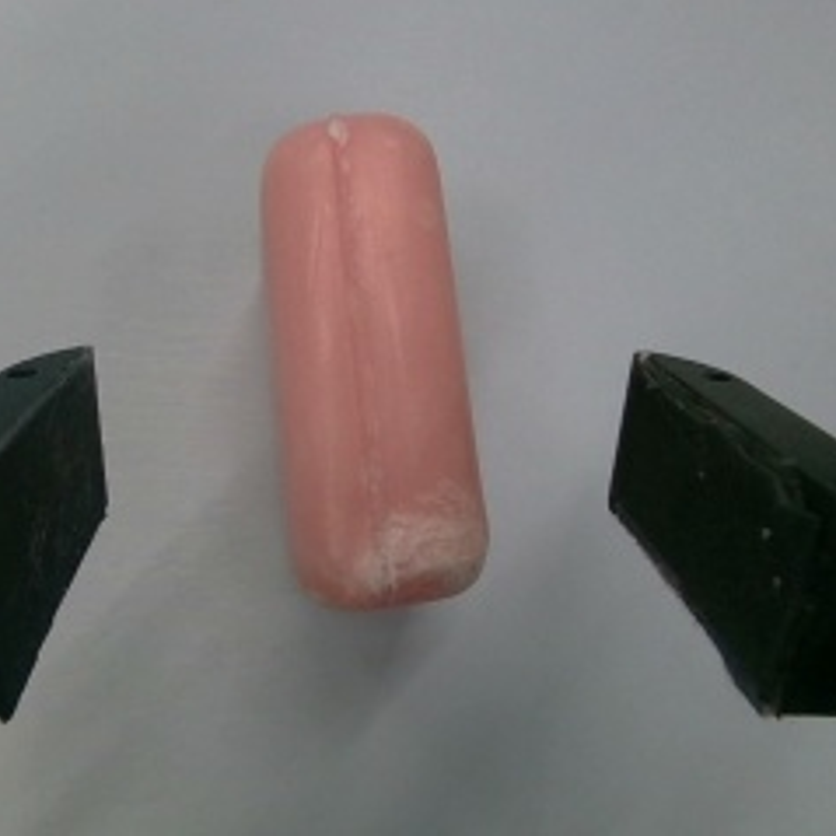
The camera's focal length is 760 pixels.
Please estimate the real-world length of the pink sausage, taking its longest visible dimension. A rough figure will do.
8 centimeters
How wide is the pink sausage where the fingers would close on it? A rough figure will do.
3 centimeters
please estimate depth for the pink sausage
A rough figure will do.
11 centimeters
